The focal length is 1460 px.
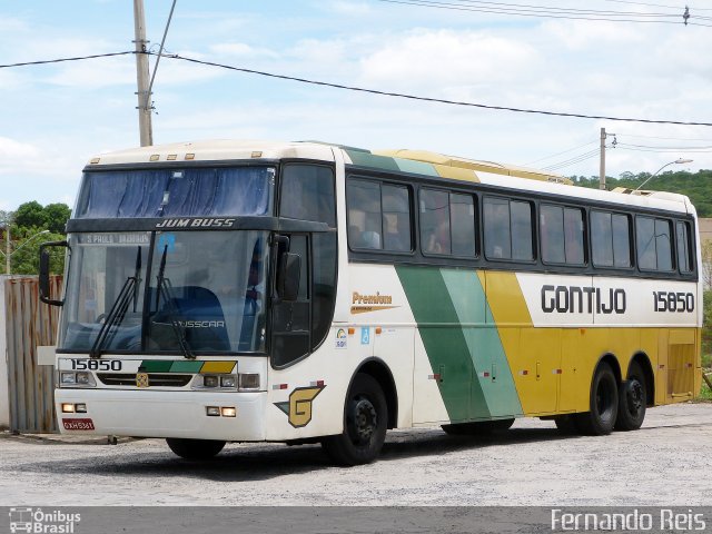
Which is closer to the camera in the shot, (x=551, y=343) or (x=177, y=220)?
(x=177, y=220)

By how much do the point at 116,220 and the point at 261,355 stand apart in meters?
2.25

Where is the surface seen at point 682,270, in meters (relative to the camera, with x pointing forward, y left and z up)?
(24.38, -5.46, -0.07)

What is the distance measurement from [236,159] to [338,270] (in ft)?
5.37

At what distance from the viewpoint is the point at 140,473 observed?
15.2 meters

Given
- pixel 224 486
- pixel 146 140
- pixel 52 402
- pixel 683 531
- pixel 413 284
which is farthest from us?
pixel 146 140

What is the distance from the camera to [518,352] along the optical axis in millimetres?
19500

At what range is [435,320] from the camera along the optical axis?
17.6 m

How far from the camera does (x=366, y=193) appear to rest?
16.4 metres

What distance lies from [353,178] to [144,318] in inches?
114

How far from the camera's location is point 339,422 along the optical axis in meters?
15.5

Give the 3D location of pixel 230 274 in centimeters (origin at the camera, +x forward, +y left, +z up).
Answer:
(1455, 125, -7)

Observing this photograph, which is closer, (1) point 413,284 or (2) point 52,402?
(1) point 413,284

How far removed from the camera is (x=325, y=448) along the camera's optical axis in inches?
625

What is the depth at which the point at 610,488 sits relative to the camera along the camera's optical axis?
1337cm

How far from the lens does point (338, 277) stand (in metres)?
15.6

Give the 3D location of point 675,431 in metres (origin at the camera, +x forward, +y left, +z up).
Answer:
(22.67, -4.98, -2.55)

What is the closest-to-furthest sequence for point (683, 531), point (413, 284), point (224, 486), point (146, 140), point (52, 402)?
point (683, 531)
point (224, 486)
point (413, 284)
point (52, 402)
point (146, 140)

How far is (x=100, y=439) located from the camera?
20172 millimetres

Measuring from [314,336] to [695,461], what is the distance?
4611 mm

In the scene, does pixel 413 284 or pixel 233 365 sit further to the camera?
pixel 413 284

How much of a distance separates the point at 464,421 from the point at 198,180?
5.04 metres

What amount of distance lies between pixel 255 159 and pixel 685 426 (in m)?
11.9
